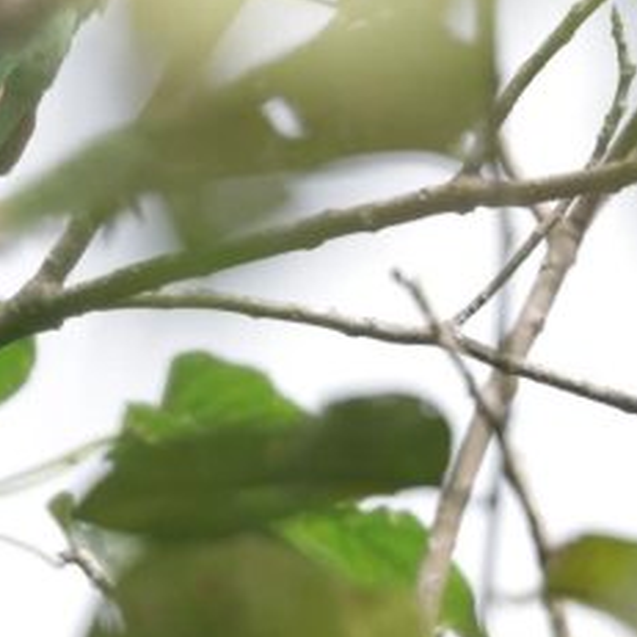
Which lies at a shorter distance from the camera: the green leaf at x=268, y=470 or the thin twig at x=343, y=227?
The green leaf

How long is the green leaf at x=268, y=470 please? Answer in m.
0.12 m

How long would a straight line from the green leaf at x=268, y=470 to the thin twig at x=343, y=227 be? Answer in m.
0.24 m

